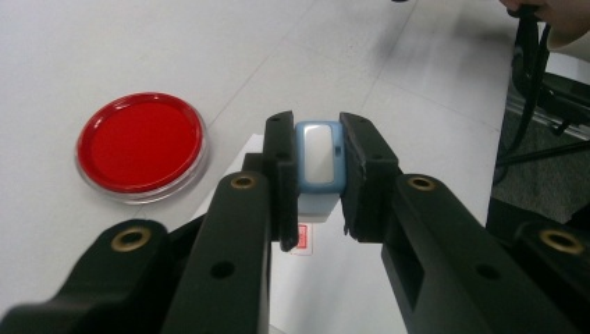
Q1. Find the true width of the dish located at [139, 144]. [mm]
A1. 73 millimetres.

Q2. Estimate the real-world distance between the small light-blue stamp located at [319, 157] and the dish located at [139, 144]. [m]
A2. 0.14 metres.

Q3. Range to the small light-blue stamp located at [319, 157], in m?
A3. 0.10 metres.

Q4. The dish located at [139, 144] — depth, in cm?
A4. 19 centimetres.

